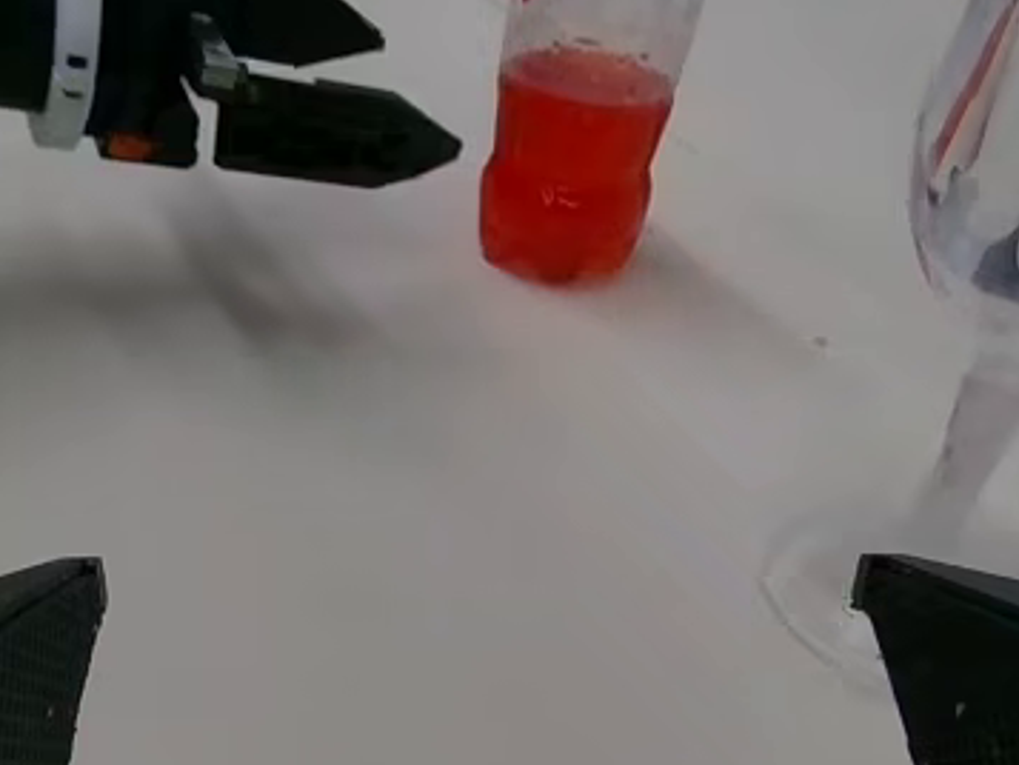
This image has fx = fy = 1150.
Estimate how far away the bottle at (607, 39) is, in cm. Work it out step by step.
Physical size ≈ 5.8 cm
Edges: (510, 15), (684, 59)
Size in pixels = √((684 − 510)² + (59 − 15)²) = 179 px
Distance = focal length × physical size / size in pixels = 1150 × 5.8 / 179 = 37.3 cm
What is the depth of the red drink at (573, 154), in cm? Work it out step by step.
Physical size ≈ 7.6 cm
Edges: (548, 280), (593, 54)
Size in pixels = √((593 − 548)² + (280 − 54)²) = 230 px
Distance = focal length × physical size / size in pixels = 1150 × 7.6 / 230 = 38.0 cm
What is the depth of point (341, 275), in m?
0.379
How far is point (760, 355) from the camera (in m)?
0.370
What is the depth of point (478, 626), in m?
0.259
